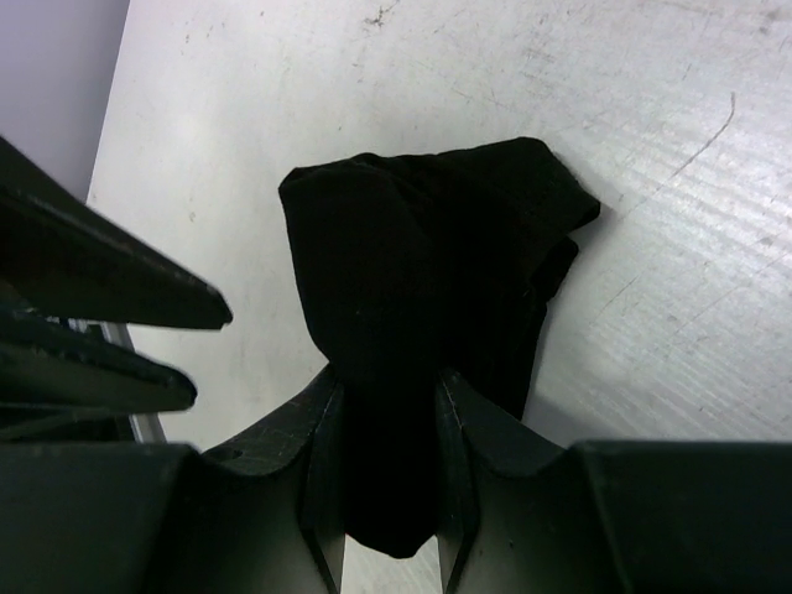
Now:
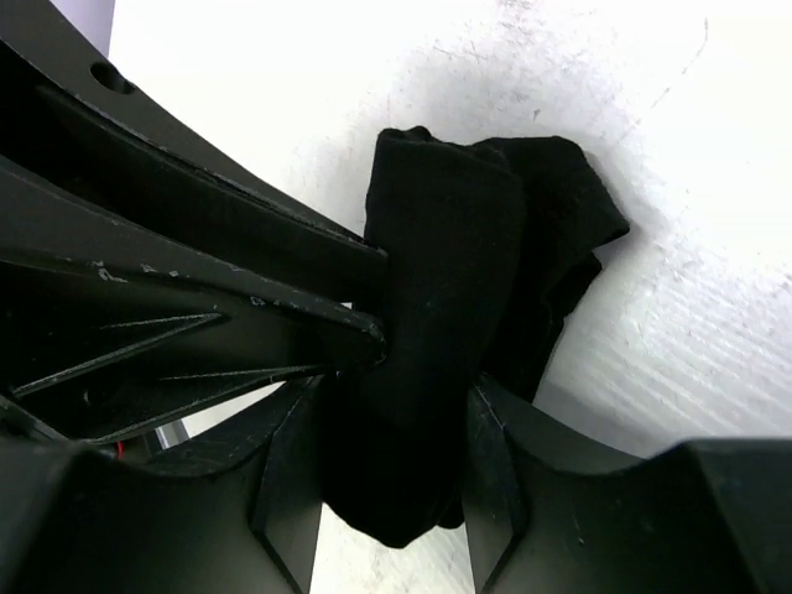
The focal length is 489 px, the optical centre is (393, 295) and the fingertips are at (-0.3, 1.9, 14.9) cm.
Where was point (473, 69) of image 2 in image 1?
[491, 116]
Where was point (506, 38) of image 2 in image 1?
[527, 89]
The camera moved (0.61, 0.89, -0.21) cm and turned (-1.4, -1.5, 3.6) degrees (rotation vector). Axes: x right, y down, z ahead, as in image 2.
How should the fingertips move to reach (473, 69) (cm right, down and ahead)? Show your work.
In image 1: (491, 116)
Lens distortion: small
Corrected for the turn = (491, 116) rotated by (1.4, 1.5, -3.6) degrees = (493, 95)
Parallax in y = 95 − 69 = 26 px
Pixels from centre = 95 − 295 = -200 px
Depth = (focal length × move down − pixels from centre × move ahead) ÷ parallax = (489 × 0.89 − (-200) × (-0.21)) ÷ 26 = (435.21 − 42) ÷ 26 = 393.21 ÷ 26 = 15.1 cm
Right of the camera = (x − centre x) × depth ÷ focal length = (473 − 393) × 15.1 ÷ 489 = 2.5 cm
Down from the camera = (y − centre y) × depth ÷ focal length = (69 − 295) × 15.1 ÷ 489 = -7.0 cm
From the fingertips = (right, down, depth) − fingertips = (2.5, -7.0, 15.1) − (-0.3, 1.9, 14.9) = (2.8, -8.9, 0.2) cm
Between the fingers? no
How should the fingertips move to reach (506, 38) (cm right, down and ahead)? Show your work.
In image 1: (527, 89)
Lens distortion: small
Corrected for the turn = (527, 89) rotated by (1.4, 1.5, -3.6) degrees = (529, 65)
Parallax in y = 65 − 38 = 27 px
Pixels from centre = 65 − 295 = -230 px
Depth = (focal length × move down − pixels from centre × move ahead) ÷ parallax = (489 × 0.89 − (-230) × (-0.21)) ÷ 27 = (435.21 − 48.3) ÷ 27 = 386.91 ÷ 27 = 14.3 cm
Right of the camera = (x − centre x) × depth ÷ focal length = (506 − 393) × 14.3 ÷ 489 = 3.3 cm
Down from the camera = (y − centre y) × depth ÷ focal length = (38 − 295) × 14.3 ÷ 489 = -7.5 cm
From the fingertips = (right, down, depth) − fingertips = (3.3, -7.5, 14.3) − (-0.3, 1.9, 14.9) = (3.6, -9.4, -0.6) cm
Between the fingers? no
